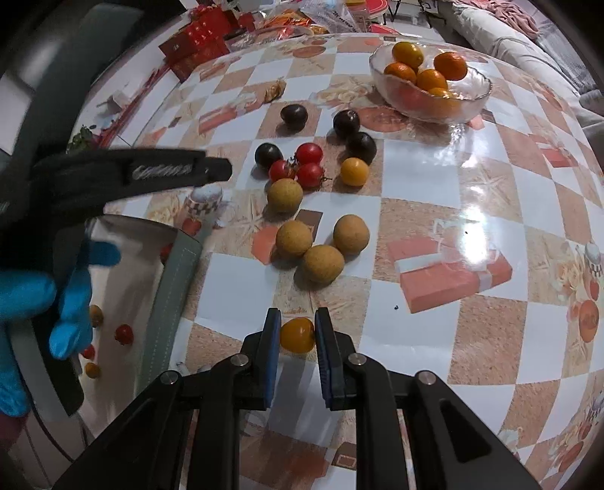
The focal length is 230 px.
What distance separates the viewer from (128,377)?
0.582ft

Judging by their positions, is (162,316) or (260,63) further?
(260,63)

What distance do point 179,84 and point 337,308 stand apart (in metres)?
2.495

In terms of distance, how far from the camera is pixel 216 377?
63 mm

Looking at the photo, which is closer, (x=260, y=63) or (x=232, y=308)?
(x=232, y=308)

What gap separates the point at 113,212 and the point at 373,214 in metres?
0.367

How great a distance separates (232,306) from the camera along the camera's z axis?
0.174 meters

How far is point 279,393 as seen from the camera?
144 mm

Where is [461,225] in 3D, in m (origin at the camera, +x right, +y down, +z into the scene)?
(0.124, -0.024, 0.141)

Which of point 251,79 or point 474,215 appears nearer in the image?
point 474,215

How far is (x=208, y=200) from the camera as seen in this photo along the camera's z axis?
21.5 centimetres

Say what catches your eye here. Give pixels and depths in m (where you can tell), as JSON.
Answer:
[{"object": "glass bowl", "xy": [472, 94]}, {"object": "shiny tray", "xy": [125, 287], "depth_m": 0.215}]

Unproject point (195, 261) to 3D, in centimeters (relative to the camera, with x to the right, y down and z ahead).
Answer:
(-8.9, 0.4, 19.2)

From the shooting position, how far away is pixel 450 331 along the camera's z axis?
0.408 feet

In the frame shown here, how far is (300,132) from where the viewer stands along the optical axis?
8.24 inches

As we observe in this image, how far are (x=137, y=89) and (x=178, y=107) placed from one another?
1972mm

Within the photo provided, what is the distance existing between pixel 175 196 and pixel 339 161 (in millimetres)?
182

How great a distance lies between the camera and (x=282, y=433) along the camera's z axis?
13.4 cm
